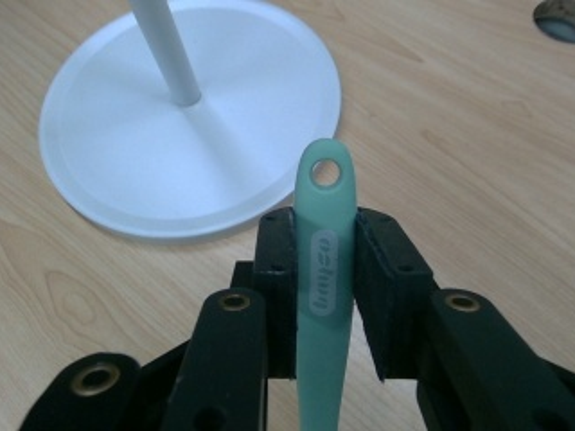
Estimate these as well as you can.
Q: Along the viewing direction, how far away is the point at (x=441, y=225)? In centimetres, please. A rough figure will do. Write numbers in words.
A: twenty-three centimetres
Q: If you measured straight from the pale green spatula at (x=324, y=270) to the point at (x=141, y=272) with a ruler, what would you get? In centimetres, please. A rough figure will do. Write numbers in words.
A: sixteen centimetres
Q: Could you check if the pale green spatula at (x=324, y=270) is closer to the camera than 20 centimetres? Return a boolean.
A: true
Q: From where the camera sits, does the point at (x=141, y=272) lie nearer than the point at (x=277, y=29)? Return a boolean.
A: true
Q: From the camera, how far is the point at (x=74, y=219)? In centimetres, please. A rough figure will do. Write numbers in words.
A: twenty-five centimetres
